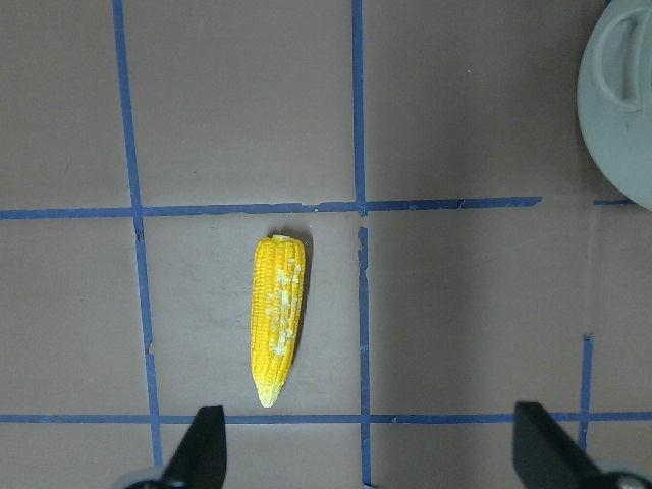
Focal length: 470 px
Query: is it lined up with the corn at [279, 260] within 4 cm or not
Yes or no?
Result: no
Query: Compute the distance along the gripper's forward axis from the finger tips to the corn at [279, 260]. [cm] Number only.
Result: 30.0
